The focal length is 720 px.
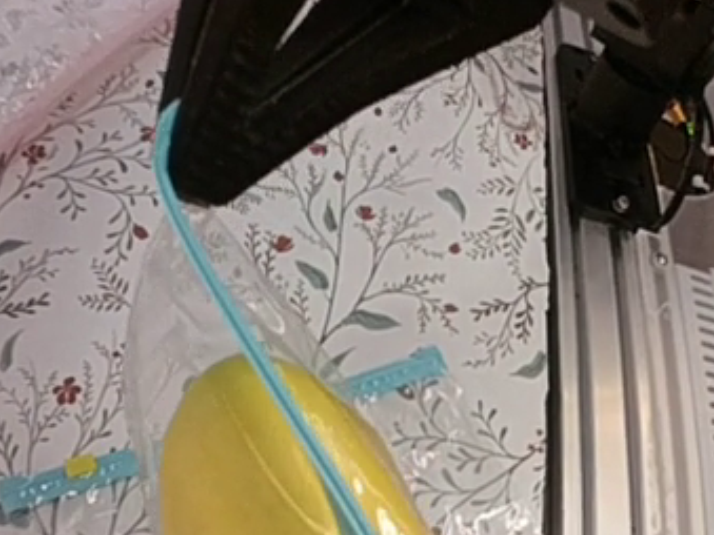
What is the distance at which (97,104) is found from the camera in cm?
44.1

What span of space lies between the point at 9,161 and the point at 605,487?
389 millimetres

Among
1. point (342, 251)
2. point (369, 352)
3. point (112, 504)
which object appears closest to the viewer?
point (112, 504)

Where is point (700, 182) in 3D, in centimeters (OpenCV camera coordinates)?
(26.7, -7.1, 51.6)

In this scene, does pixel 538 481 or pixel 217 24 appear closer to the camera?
pixel 217 24

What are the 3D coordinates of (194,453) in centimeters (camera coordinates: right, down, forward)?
(-3.1, 3.4, 12.9)

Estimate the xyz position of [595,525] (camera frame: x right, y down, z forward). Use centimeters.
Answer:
(11.9, 12.9, 33.0)

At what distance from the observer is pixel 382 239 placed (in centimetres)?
41.6

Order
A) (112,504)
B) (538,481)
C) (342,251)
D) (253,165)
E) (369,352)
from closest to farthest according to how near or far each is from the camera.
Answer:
1. (253,165)
2. (112,504)
3. (538,481)
4. (369,352)
5. (342,251)

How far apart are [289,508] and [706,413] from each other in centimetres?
35.0

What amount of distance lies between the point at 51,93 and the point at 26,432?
224mm

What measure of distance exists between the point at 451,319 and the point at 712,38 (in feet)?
0.820

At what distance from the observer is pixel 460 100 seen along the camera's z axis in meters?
0.512

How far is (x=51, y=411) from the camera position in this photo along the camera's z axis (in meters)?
0.315

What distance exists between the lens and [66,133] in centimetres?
42.0

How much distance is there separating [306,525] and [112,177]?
33.7cm

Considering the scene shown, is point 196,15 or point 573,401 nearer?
point 196,15

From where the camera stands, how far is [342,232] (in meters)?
0.413

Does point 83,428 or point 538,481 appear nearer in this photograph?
point 83,428

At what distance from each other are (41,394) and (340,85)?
256 millimetres

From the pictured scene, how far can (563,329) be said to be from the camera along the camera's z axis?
0.403m

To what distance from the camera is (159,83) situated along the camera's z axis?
1.518 ft

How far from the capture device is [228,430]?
12.6 centimetres
